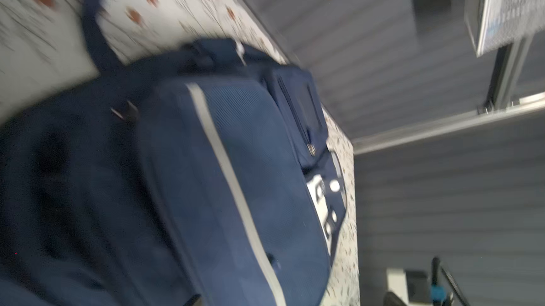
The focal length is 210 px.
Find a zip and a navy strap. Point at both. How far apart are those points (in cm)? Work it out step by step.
Zip: at (282, 86), depth ≈ 28.2 cm
Navy strap: at (104, 57), depth ≈ 21.1 cm
Difference across the image ≈ 17.6 cm
Depth difference = 28.2 − 21.1 = 7.1 cm
Straight-line distance = √(difference across the image² + depth difference²) = √(17.6² + 7.1²) = 19.0 cm
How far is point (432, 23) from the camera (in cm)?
45.1
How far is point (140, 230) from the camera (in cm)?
12.2
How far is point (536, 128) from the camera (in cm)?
59.6
